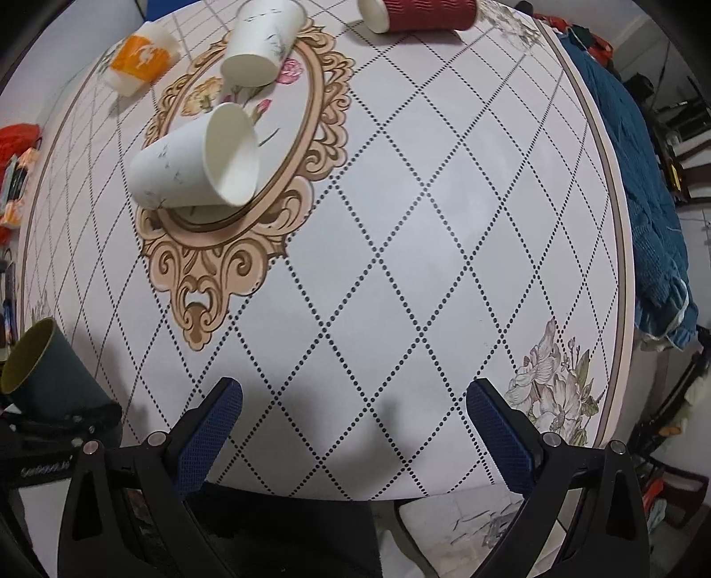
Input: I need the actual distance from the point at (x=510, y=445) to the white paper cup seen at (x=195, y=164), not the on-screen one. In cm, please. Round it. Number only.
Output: 20
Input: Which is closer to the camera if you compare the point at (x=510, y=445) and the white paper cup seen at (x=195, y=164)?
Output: point at (x=510, y=445)
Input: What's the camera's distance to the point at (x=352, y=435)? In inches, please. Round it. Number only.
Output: 7
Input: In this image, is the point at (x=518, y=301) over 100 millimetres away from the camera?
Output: yep
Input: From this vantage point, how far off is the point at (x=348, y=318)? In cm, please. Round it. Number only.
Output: 19
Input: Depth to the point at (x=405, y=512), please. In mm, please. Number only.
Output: 486
